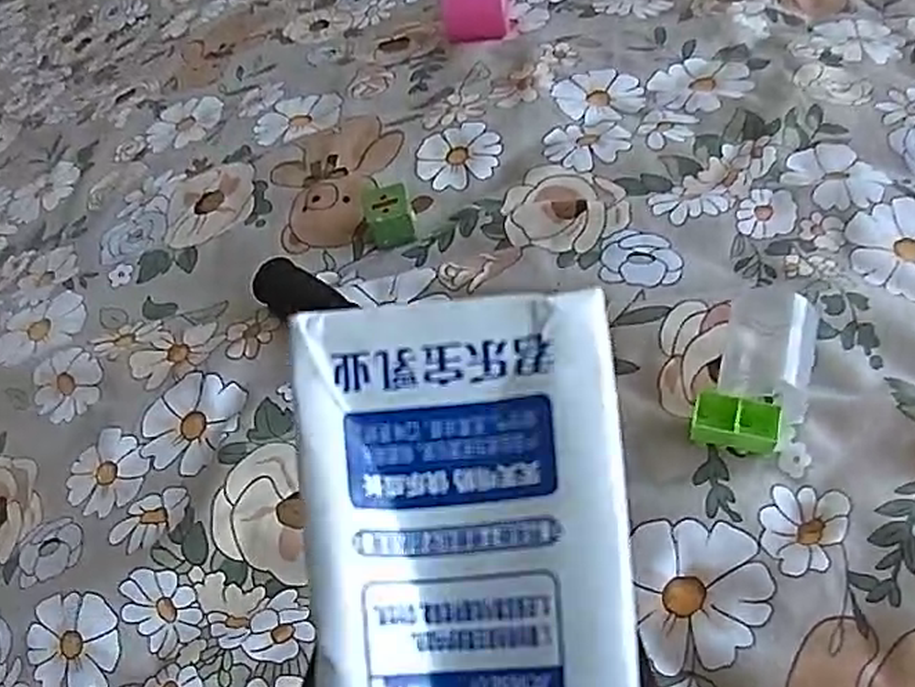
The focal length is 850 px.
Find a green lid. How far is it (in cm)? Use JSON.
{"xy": [742, 412], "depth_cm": 40.8}
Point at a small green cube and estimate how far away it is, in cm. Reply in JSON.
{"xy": [390, 214], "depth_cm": 54.5}
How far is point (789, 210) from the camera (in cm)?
50.1
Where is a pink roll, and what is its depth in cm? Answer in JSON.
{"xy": [480, 11], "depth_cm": 66.6}
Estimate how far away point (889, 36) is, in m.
0.595
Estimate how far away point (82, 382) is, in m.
0.540
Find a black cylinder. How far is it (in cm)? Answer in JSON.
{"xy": [286, 284], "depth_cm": 51.3}
